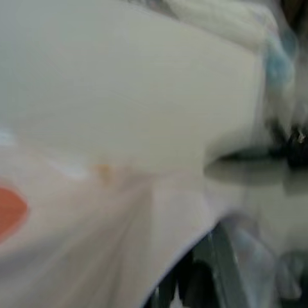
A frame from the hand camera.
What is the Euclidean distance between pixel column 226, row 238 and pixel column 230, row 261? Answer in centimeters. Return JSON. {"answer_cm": 0.6}
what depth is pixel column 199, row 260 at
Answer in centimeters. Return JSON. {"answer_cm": 6.9}
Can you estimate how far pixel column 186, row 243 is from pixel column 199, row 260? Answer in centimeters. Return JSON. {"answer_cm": 0.5}
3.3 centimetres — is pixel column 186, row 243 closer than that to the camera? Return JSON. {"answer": false}
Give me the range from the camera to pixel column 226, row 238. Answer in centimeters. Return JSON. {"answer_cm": 7.2}
